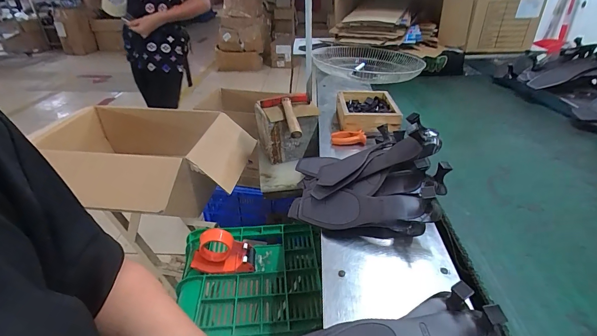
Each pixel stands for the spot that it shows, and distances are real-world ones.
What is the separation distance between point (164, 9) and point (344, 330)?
1.93 metres

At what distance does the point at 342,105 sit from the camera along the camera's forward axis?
0.94 metres

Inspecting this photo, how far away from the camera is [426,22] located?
62.81 inches

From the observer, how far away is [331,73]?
1.31 meters

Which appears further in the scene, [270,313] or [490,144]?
[490,144]

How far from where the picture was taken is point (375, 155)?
0.62 metres

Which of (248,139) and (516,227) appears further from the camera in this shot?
(248,139)

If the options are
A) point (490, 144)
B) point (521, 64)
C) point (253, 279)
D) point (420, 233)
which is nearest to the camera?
point (420, 233)

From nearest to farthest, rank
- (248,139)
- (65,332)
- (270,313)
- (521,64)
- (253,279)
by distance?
1. (65,332)
2. (270,313)
3. (253,279)
4. (248,139)
5. (521,64)

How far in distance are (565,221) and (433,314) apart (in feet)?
1.29

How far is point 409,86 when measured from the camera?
1.23 m

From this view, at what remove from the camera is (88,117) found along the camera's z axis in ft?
3.91

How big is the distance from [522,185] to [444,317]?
47.3 centimetres

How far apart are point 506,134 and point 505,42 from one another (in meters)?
0.89

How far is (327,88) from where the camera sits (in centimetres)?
126.5

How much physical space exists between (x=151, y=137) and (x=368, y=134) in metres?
0.79

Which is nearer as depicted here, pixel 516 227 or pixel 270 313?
pixel 516 227

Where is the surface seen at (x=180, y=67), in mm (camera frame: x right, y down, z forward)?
(-667, -571, 1813)

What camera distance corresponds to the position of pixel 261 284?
74.3 cm

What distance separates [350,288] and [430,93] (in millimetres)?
916

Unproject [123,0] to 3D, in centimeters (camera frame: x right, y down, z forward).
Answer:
(-90.2, -86.3, 165.4)

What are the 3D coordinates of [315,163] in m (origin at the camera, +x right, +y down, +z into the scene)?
(0.037, -0.011, 0.715)

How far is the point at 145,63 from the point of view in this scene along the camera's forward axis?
1791mm
